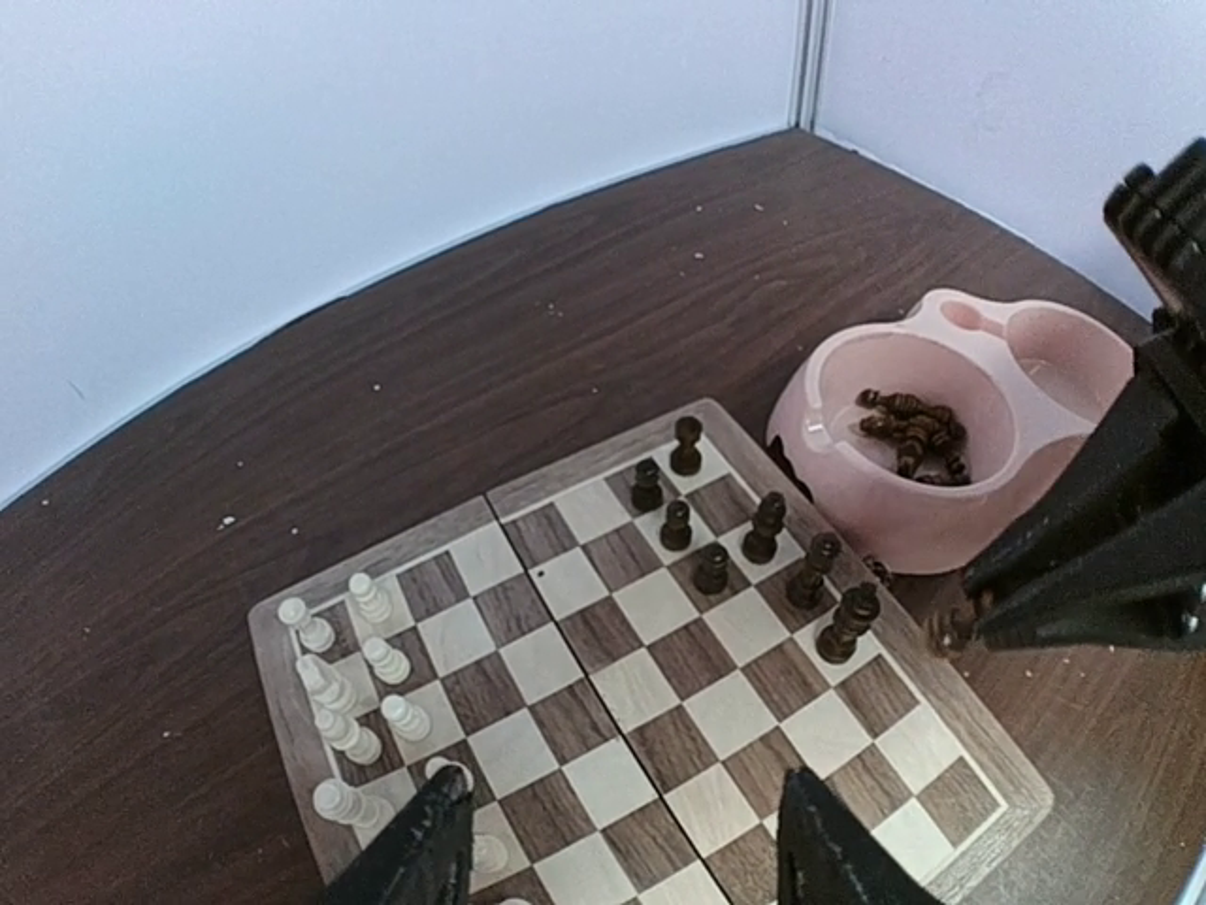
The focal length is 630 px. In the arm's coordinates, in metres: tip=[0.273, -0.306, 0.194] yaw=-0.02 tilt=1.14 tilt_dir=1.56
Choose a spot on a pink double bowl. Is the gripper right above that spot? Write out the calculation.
Pink double bowl: pixel (830, 491)
Where the gripper would land: (634, 875)
Error right in the image ≈ 0.102 m
Error up in the image ≈ 0.180 m
Image right, in the arm's axes = (cos(yaw), sin(yaw)) = (cos(-0.02), sin(-0.02)) = (1.000, -0.020)
Image up, in the arm's axes = (-sin(yaw), cos(yaw)) = (0.020, 1.000)
Move = error right · image right + error up · image up = 0.102 · (1.000, -0.020) + 0.180 · (0.020, 1.000) = (0.106, 0.178) m
Goal = tip + move = (0.273, -0.306) + (0.106, 0.178) = (0.379, -0.128) m
Distance to move = √(0.106² + 0.178²) = 0.207 m
Lined up (within 0.02 m)? 0.207 ≥ 0.02, so no
